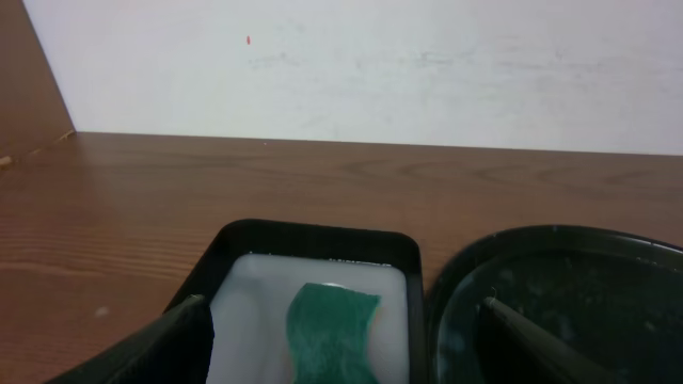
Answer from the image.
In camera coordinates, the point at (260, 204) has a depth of 43.7 cm.
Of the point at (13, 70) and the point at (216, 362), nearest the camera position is the point at (216, 362).
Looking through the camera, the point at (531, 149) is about 59.5 cm away.
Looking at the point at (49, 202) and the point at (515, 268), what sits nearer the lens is the point at (515, 268).
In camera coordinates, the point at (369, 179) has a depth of 49.8 cm.
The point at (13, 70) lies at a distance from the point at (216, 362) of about 58.9 cm.
